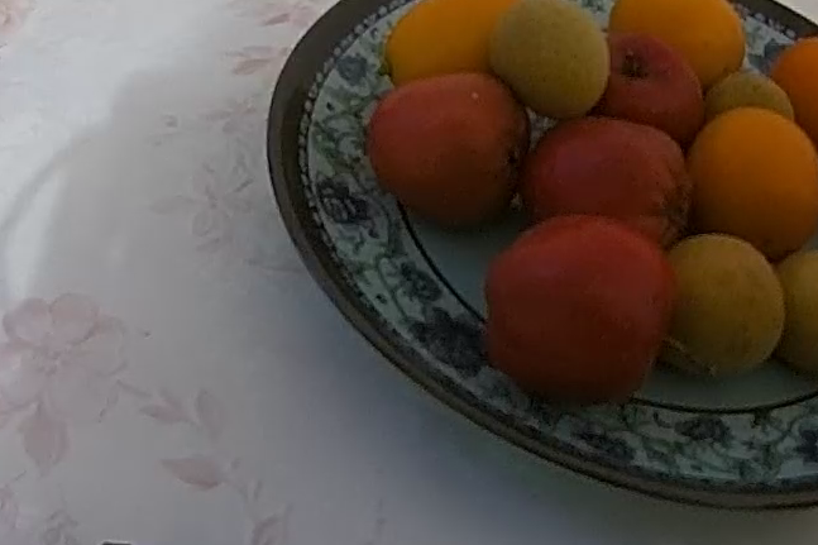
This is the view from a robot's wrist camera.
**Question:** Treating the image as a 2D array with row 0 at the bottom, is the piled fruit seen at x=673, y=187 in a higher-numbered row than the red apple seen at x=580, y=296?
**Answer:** yes

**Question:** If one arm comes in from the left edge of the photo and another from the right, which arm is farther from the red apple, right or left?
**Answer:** left

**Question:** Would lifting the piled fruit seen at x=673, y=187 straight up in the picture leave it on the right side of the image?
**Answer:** yes

